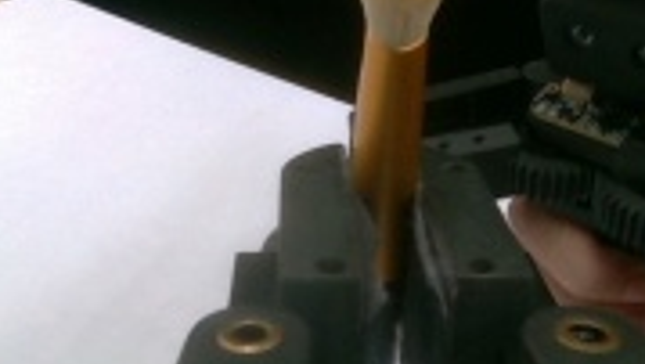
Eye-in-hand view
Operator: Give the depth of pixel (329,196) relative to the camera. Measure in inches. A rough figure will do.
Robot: 4
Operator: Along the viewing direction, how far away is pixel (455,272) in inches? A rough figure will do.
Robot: 3
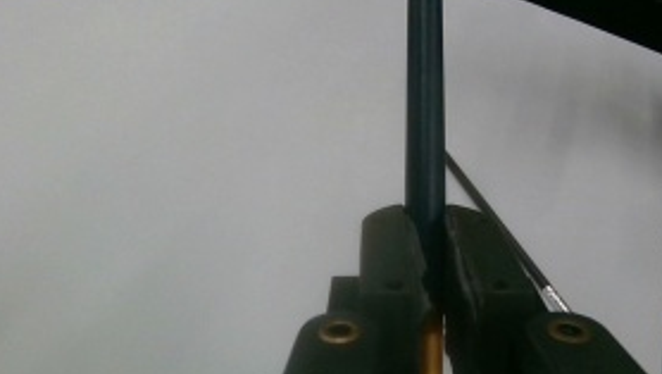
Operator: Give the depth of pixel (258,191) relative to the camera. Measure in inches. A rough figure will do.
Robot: 12
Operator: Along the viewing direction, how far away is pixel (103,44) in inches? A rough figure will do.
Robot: 15
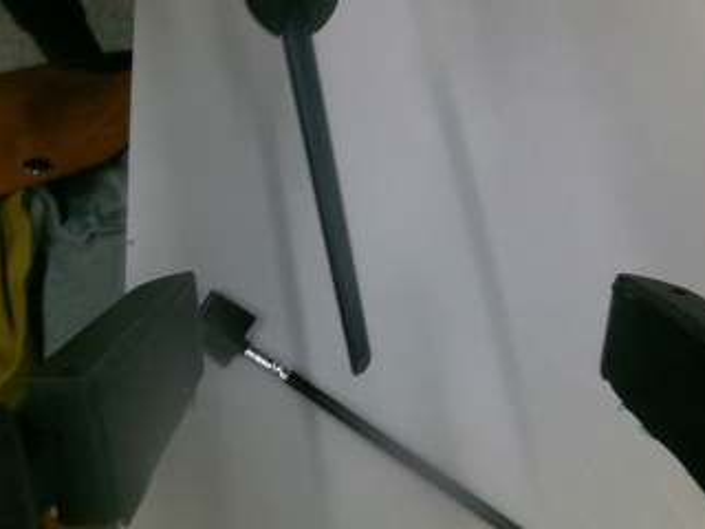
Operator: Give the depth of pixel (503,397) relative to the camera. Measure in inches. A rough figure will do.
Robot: 8
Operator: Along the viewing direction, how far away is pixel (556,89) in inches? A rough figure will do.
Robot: 9
